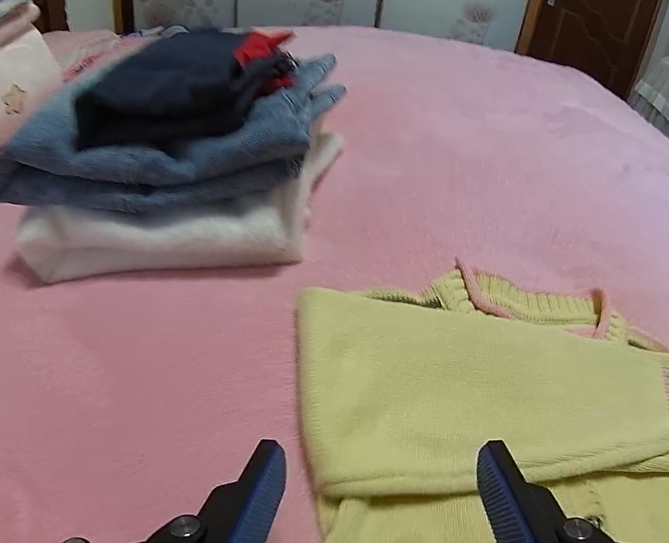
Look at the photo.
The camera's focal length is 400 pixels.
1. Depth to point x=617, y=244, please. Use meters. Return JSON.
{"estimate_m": 0.339}
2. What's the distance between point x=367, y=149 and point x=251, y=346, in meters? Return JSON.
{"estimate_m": 0.286}
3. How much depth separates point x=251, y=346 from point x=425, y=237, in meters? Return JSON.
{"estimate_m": 0.084}
